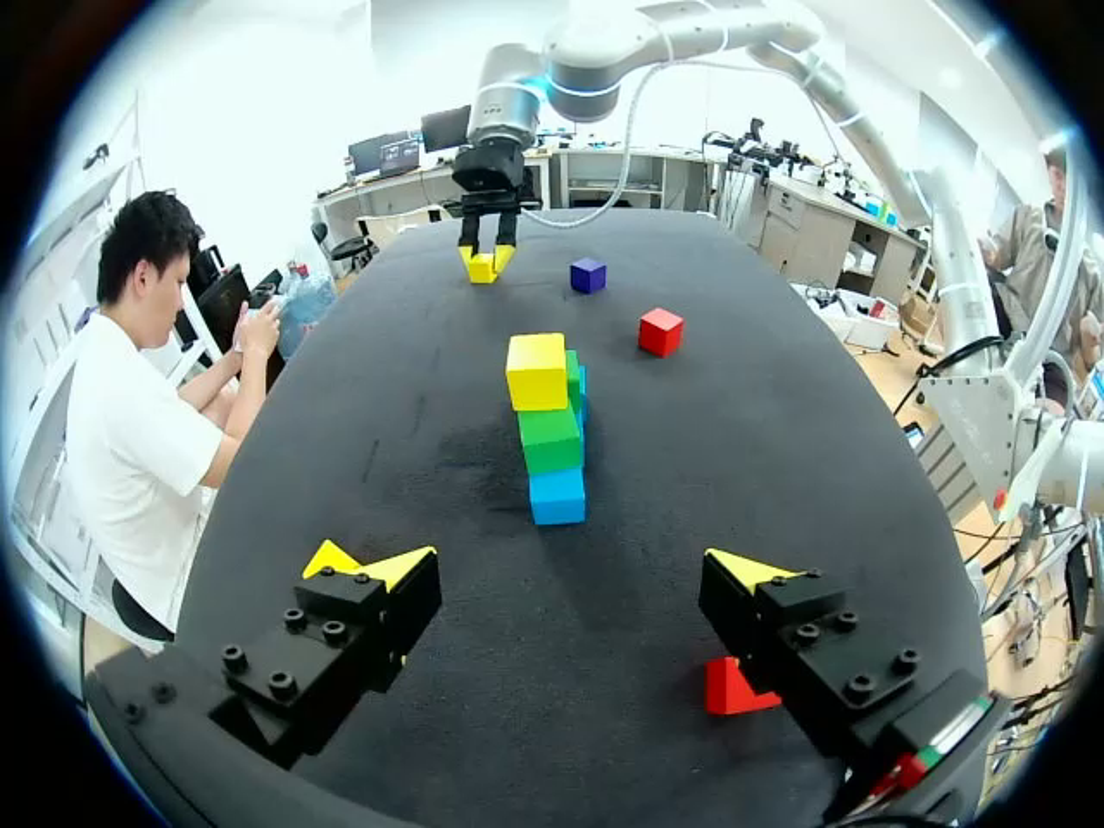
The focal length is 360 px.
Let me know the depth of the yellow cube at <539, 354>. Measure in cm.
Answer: Maybe 18.9 cm.
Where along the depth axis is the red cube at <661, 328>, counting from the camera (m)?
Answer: About 0.307 m from the camera.
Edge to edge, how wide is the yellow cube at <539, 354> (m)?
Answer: Around 0.031 m across.
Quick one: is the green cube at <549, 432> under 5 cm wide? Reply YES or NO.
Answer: YES
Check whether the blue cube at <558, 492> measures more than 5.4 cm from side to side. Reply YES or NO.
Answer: NO
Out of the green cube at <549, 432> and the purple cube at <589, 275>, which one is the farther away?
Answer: The purple cube is deeper.
